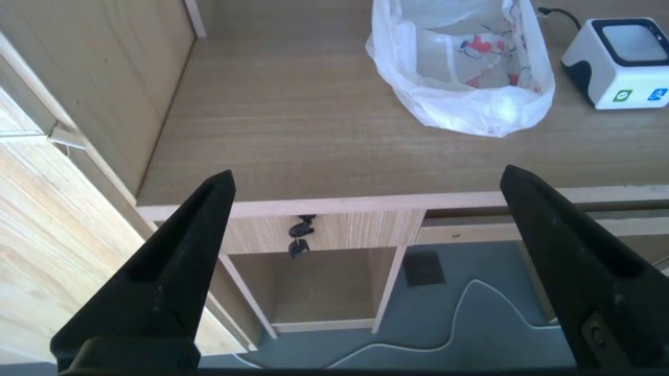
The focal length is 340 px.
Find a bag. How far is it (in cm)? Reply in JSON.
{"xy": [461, 63], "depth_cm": 49.2}
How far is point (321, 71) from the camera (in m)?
0.49
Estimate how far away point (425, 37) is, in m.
0.51
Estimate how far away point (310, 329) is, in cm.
90.6
